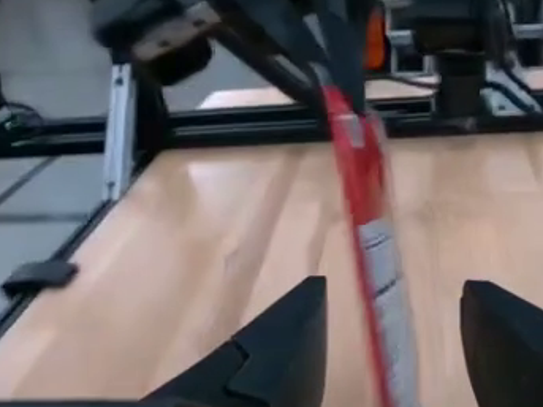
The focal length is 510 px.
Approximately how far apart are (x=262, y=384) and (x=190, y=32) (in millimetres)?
212

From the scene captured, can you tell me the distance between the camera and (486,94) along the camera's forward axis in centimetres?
53.8

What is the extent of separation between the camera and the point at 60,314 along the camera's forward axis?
421 mm

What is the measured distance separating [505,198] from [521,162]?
6.8cm

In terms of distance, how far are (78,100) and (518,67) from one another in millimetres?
2785

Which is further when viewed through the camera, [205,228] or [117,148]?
[117,148]

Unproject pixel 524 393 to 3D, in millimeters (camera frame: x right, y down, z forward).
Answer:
(37, 28, 71)

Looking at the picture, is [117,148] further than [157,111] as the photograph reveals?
No

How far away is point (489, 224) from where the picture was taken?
0.403 metres

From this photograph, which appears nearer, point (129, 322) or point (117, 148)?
point (129, 322)

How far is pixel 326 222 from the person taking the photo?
453 mm

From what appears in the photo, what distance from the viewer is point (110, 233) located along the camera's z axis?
1.670 feet

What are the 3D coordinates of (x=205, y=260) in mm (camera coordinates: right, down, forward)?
(-54, 48, 441)

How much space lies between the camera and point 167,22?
0.787ft

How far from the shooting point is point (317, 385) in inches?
3.57

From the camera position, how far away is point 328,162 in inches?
21.49

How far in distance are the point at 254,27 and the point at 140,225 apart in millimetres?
320

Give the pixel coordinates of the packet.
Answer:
(368, 260)
